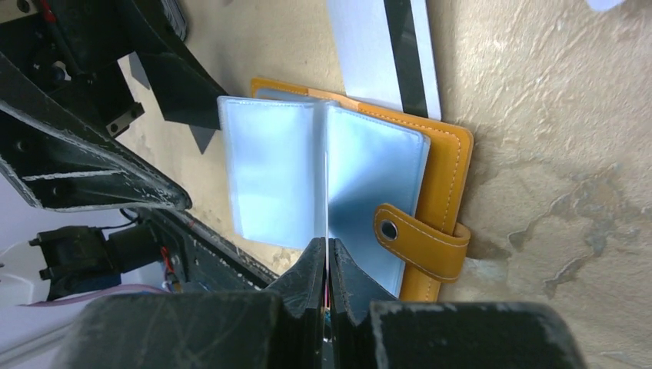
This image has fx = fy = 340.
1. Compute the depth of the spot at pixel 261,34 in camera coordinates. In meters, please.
0.212 m
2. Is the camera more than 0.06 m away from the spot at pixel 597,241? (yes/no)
yes
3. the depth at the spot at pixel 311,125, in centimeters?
16.4 cm
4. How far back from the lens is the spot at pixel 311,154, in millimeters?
168 mm
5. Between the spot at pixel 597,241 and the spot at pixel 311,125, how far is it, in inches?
4.8 in
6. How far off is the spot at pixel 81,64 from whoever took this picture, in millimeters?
192 mm
